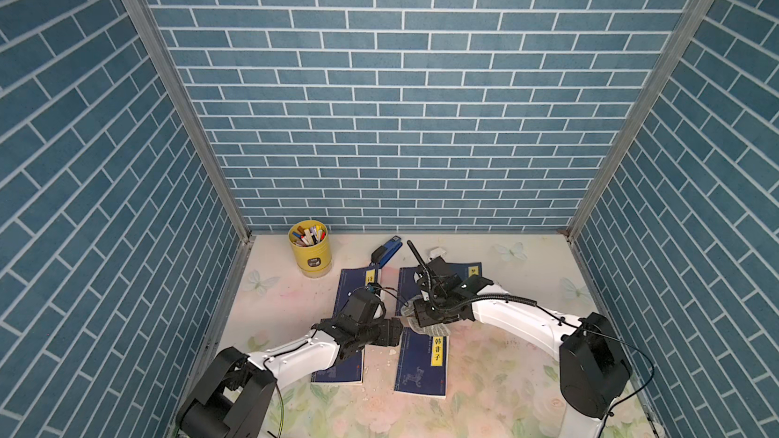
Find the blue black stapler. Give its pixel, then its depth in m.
(380, 256), 1.108 m
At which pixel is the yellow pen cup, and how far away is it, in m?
(311, 249), 1.004 m
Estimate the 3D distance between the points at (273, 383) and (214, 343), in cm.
64.2
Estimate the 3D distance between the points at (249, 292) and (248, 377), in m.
0.65
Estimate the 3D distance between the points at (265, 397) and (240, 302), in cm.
66.6
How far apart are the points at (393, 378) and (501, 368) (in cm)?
29.0
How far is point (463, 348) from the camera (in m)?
0.95
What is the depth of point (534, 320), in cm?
54.8
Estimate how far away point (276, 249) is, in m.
1.19
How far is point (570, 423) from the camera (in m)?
0.59
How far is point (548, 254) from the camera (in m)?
1.19
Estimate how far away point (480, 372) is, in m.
0.91
